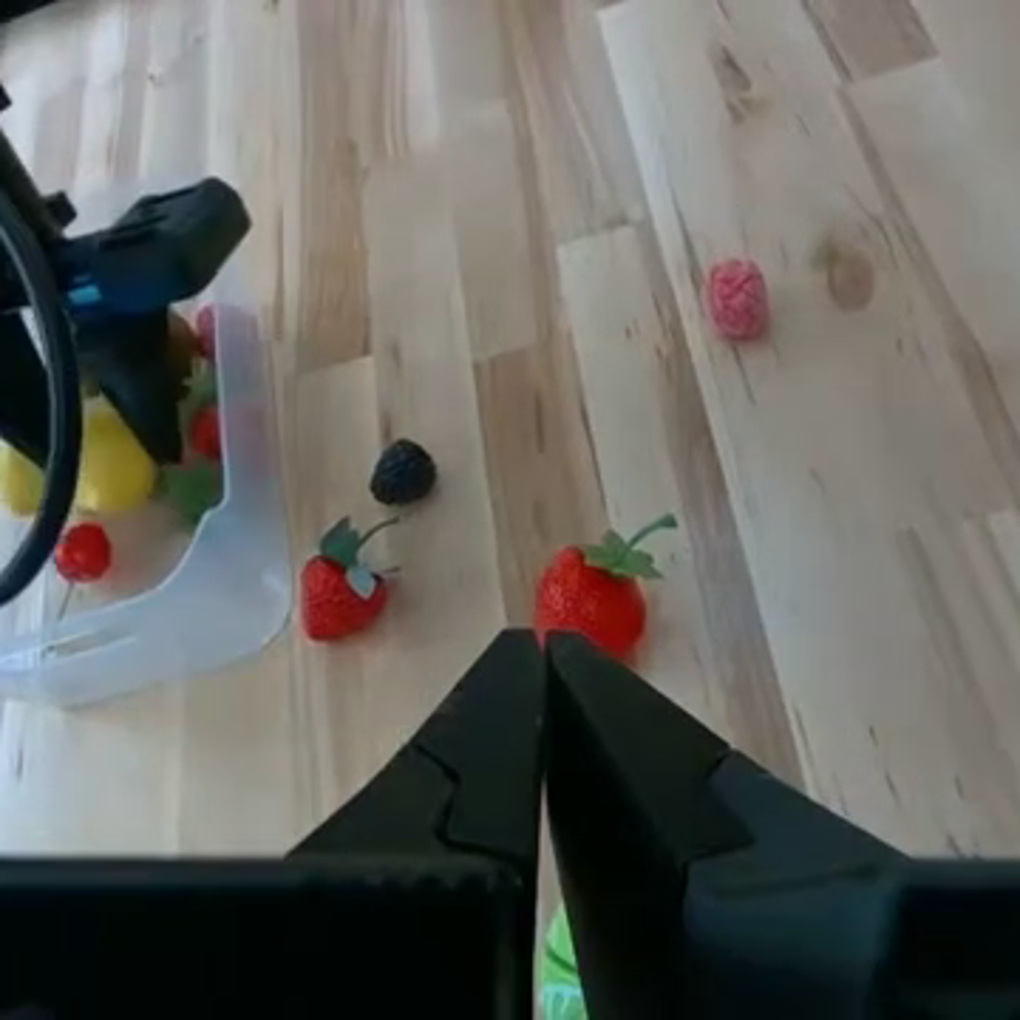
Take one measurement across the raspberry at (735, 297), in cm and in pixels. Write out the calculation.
True span ≈ 3.1 cm
Opposite edges: (731, 259), (741, 340)
Apparent span = √((741 − 731)² + (340 − 259)²) = 82 px
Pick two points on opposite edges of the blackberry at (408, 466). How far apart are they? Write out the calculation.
True span ≈ 2.6 cm
Opposite edges: (390, 505), (420, 444)
Apparent span = √((420 − 390)² + (505 − 444)²) = 68 px
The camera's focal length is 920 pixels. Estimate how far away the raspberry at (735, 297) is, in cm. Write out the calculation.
Depth = focal length × true span / apparent span = 920 × 3.1 / 82 = 34.8 cm
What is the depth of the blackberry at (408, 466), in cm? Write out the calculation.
Depth = focal length × true span / apparent span = 920 × 2.6 / 68 = 35.2 cm
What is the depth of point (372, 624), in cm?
34.9
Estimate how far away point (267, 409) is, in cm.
40.9
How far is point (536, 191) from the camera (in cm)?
42.0
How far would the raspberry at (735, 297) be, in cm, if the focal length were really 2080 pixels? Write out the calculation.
Depth = focal length × true span / apparent span = 2080 × 3.1 / 82 = 78.6 cm
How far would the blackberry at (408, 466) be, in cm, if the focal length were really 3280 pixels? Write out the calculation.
Depth = focal length × true span / apparent span = 3280 × 2.6 / 68 = 125.4 cm
